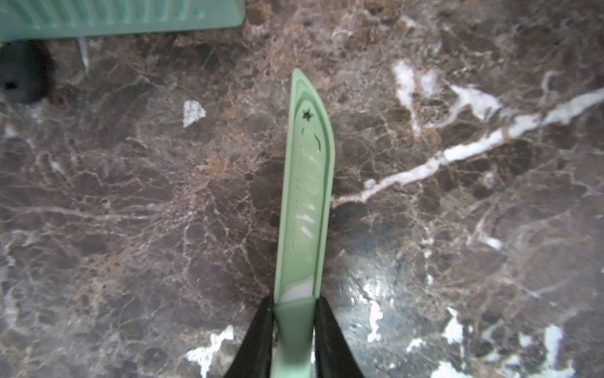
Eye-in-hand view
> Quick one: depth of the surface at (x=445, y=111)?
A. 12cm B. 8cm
B
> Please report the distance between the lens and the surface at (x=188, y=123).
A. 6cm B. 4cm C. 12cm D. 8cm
D
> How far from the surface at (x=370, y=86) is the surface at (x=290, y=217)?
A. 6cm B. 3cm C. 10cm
A
